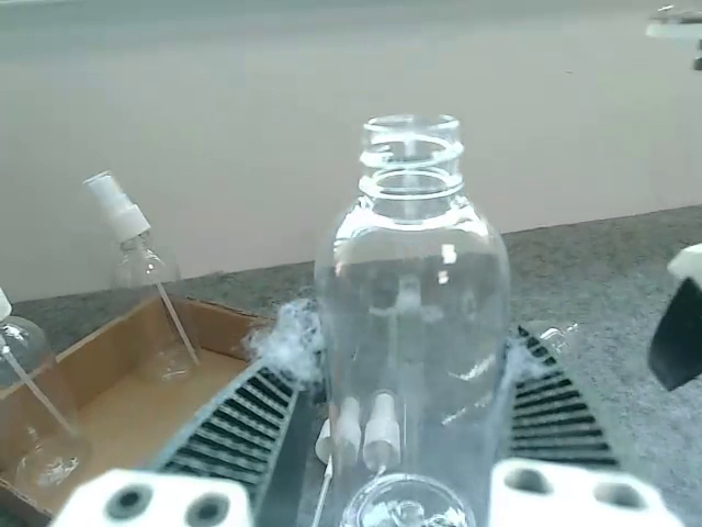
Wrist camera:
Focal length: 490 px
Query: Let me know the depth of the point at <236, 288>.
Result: Close to 0.452 metres.
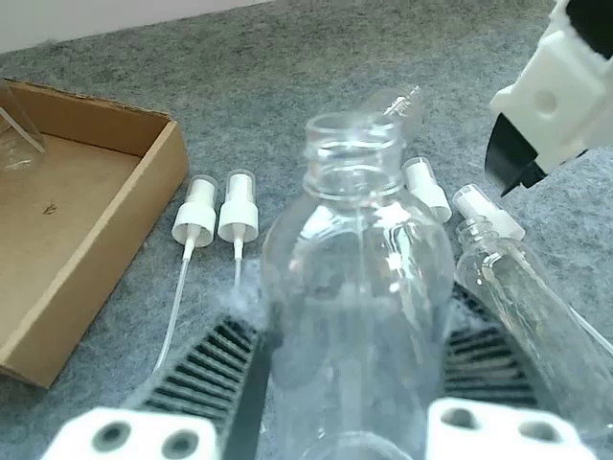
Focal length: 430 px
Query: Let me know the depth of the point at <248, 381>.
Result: Close to 0.098 metres.
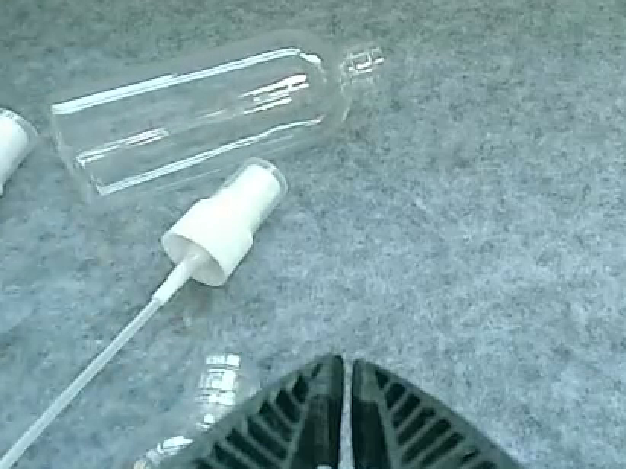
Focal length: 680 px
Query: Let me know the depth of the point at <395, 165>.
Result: Close to 0.244 metres.
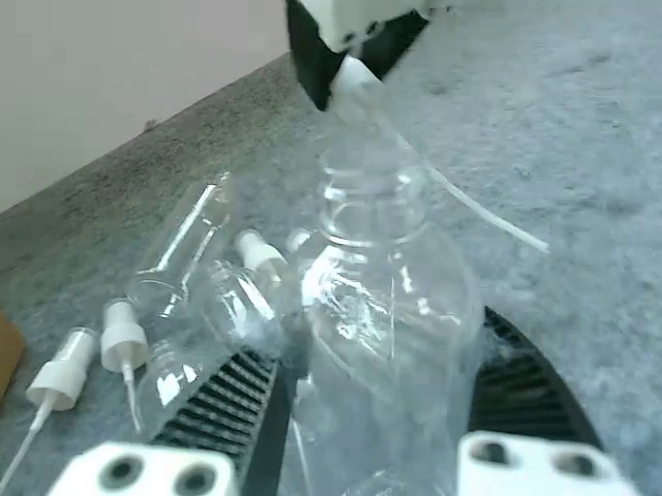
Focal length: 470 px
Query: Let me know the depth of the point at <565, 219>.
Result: Close to 0.266 metres.
